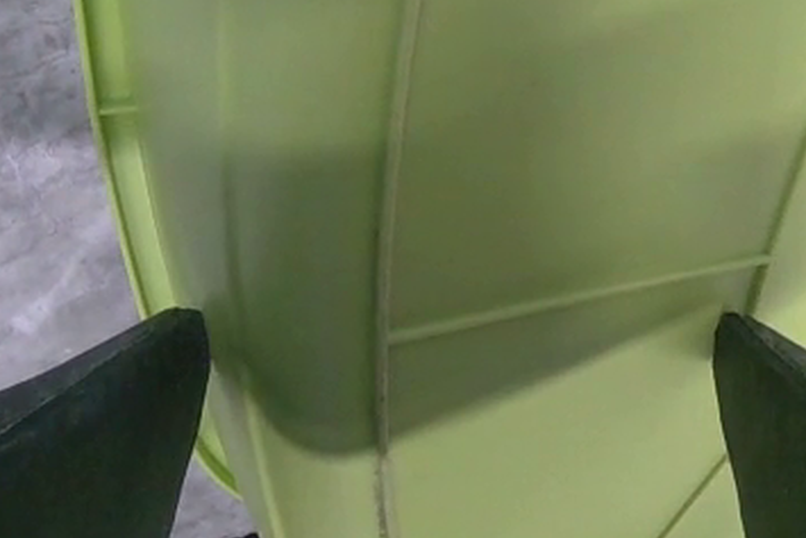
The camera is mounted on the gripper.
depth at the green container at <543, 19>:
11.4 centimeters
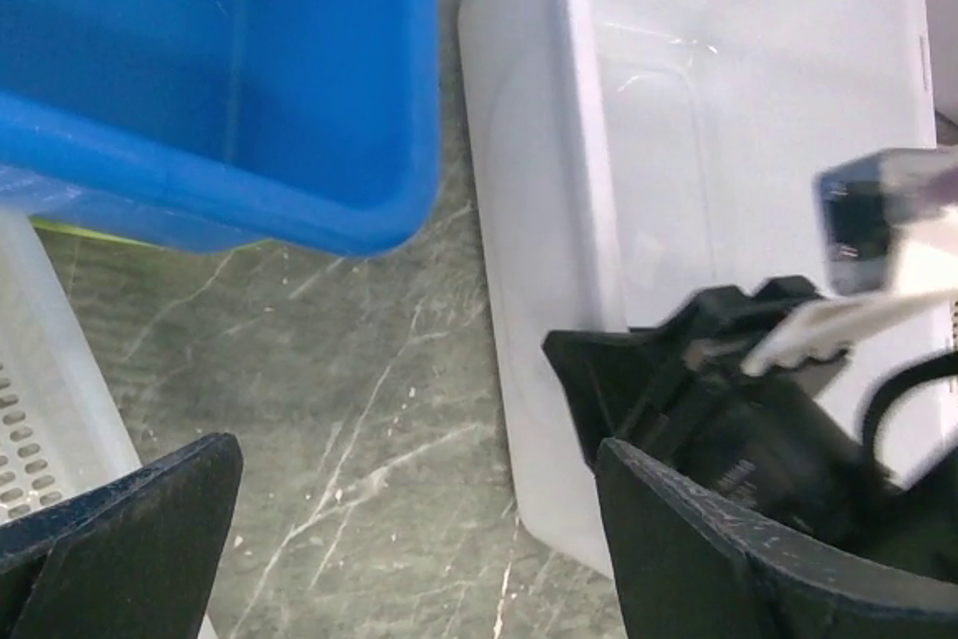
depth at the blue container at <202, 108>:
32.9 centimeters
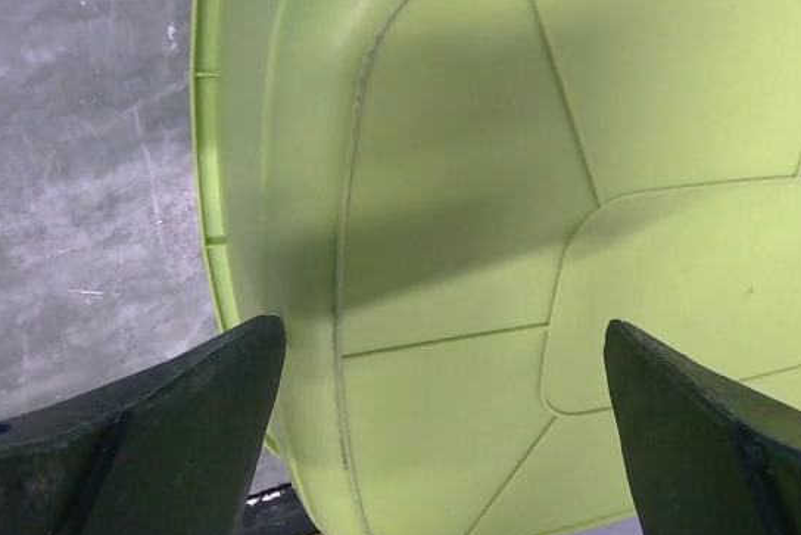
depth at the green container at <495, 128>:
14.0 centimeters
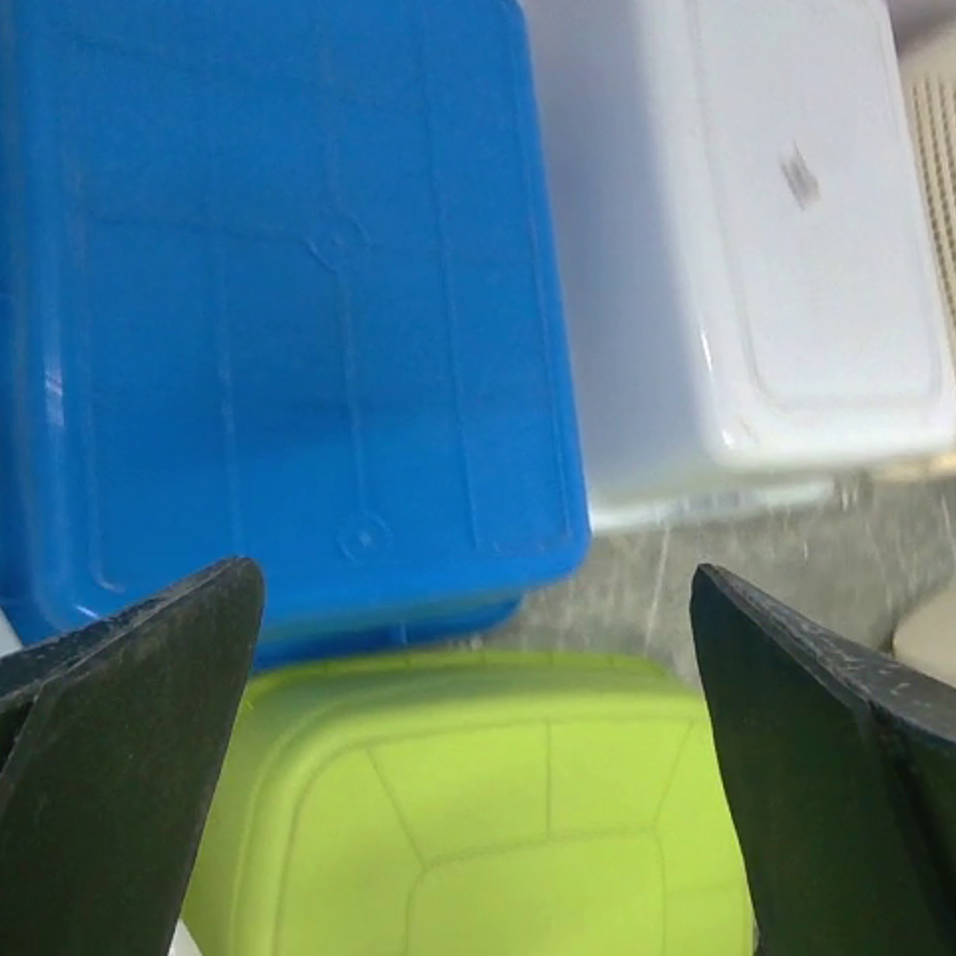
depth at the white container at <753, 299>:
46.8 centimeters
